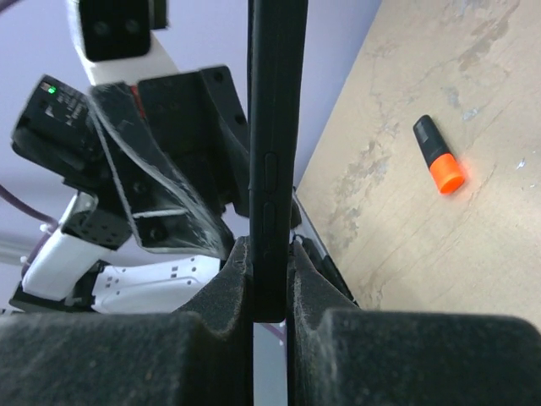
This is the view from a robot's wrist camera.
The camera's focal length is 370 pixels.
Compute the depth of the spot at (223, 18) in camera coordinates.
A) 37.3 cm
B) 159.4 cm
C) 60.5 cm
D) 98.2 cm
C
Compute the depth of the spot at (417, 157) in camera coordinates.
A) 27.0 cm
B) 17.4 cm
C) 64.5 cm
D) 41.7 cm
D
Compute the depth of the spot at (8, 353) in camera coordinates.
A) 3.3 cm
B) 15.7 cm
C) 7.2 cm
A
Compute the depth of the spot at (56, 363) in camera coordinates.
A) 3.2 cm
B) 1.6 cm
A
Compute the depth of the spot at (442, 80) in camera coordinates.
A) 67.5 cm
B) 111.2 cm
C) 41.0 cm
C
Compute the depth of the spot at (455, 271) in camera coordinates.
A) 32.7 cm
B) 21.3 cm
A
